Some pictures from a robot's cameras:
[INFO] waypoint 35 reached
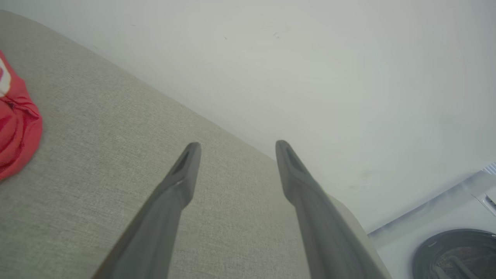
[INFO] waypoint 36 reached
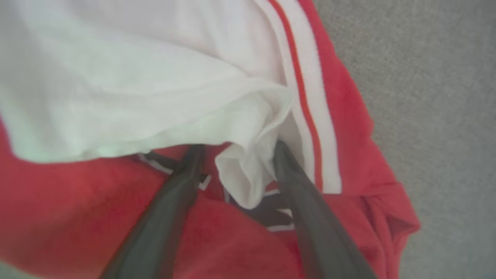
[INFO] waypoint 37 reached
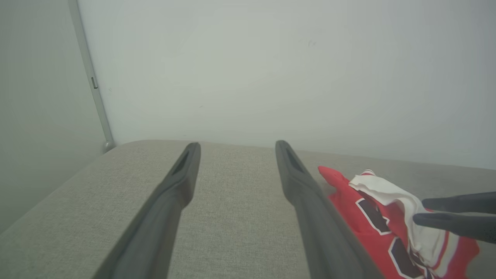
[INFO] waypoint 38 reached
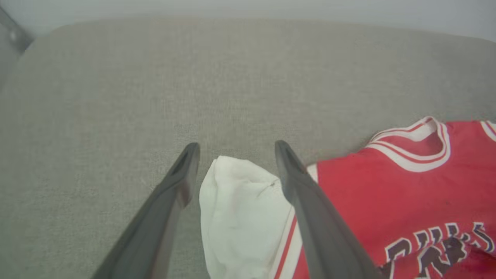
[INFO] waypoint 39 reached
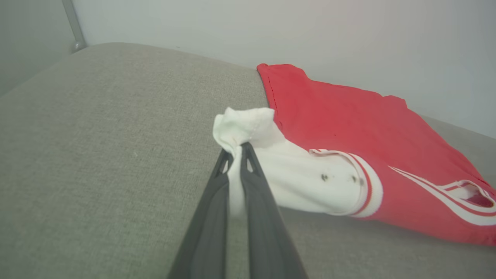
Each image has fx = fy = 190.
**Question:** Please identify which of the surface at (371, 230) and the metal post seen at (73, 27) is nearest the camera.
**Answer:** The surface at (371, 230) is nearer.

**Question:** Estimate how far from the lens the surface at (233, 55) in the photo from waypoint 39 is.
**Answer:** Its depth is about 0.524 m.

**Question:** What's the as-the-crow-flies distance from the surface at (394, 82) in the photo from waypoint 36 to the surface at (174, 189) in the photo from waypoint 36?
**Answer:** roughly 0.116 m

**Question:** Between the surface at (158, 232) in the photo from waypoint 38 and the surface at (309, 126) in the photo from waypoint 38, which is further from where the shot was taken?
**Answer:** Probably the surface at (309, 126) in the photo from waypoint 38.

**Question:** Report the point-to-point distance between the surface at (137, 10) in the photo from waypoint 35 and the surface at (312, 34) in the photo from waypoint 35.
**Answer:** 0.461 m

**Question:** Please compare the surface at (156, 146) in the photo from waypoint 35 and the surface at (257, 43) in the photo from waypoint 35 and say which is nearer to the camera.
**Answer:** Should be the surface at (156, 146) in the photo from waypoint 35.

